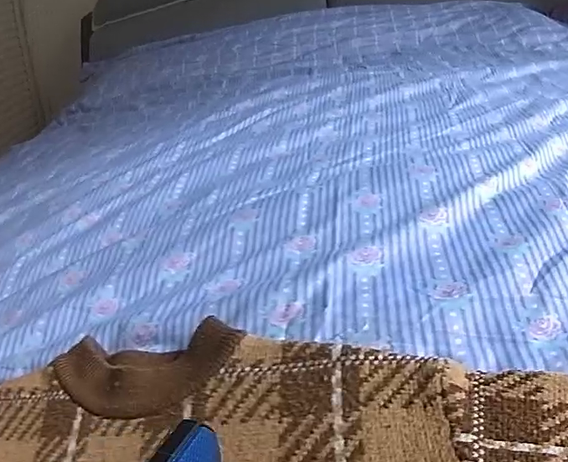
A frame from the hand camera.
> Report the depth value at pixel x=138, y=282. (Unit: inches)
~15.8 in
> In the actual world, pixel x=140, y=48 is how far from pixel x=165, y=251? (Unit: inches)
~58.6 in
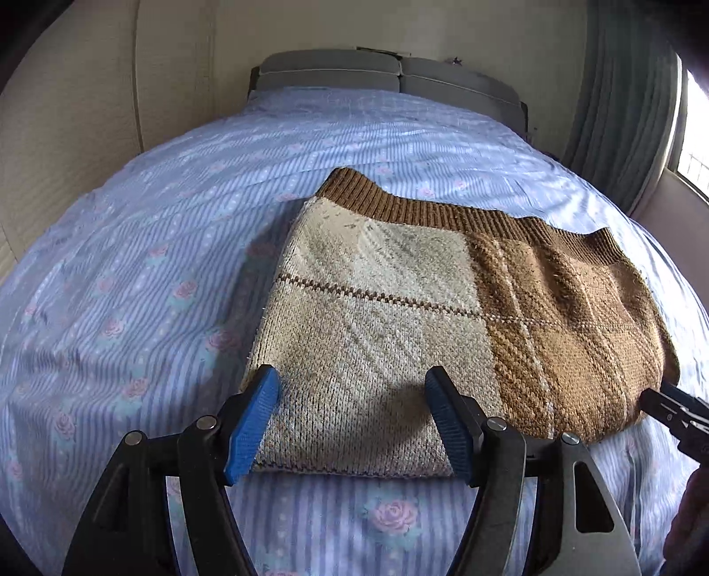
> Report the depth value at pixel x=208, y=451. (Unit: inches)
~2.3 in
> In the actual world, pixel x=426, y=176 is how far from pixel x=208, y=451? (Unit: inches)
~14.3 in
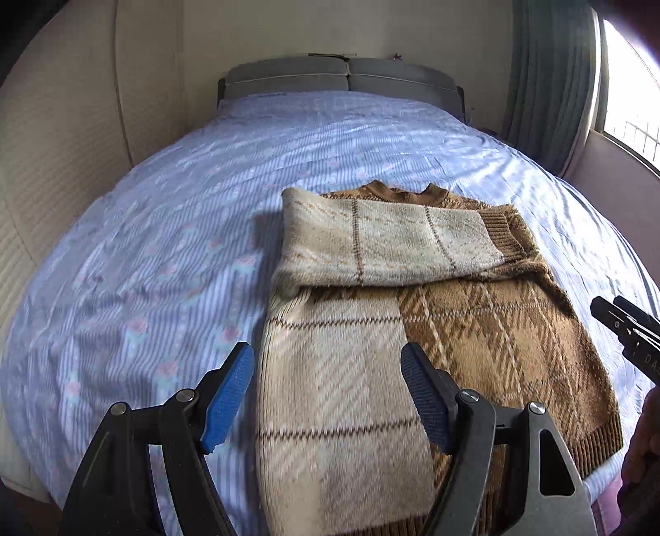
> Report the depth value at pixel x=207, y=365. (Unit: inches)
~7.3 in
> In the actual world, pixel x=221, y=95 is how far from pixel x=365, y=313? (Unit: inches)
~78.5 in
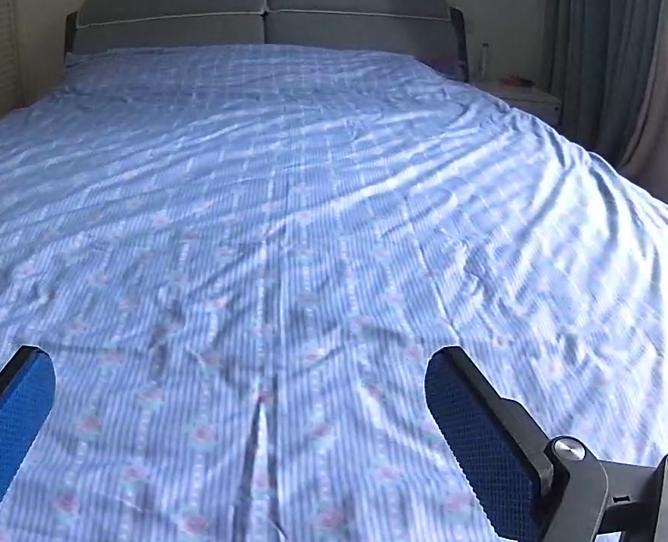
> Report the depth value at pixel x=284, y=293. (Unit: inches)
~21.1 in
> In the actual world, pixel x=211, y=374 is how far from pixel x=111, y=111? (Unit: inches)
~41.3 in
